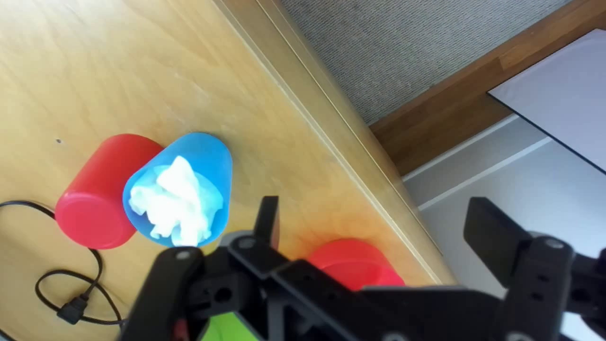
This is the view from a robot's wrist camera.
What's the distance from my viewpoint to the point at (533, 244)? Answer in a sentence. Measured from the camera, the point at (533, 244) is 11.5 cm away.
Relative to the camera, is the point at (481, 42) farther off than the point at (559, 204)? yes
So how far is the point at (481, 42) from the point at (559, 204)? Reply in plain English. Straight-line distance, the point at (481, 42) to the point at (559, 204): 51.8 cm.
distance from camera to the point at (364, 206)? Answer in a sentence. From the look of it, the point at (364, 206) is 36.5 cm from the camera.
Quick one: depth of the point at (148, 25)? Answer in a sentence. In camera coordinates, the point at (148, 25) has a depth of 27.5 cm.
